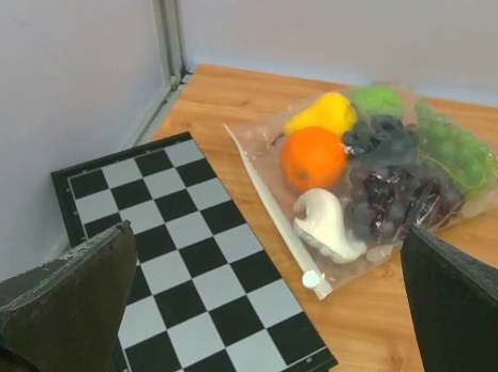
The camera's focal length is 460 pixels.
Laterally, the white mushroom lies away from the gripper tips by 4.5 centimetres to the right.
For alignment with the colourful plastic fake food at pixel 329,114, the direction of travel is right.
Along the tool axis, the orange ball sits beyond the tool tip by 25.0 centimetres.
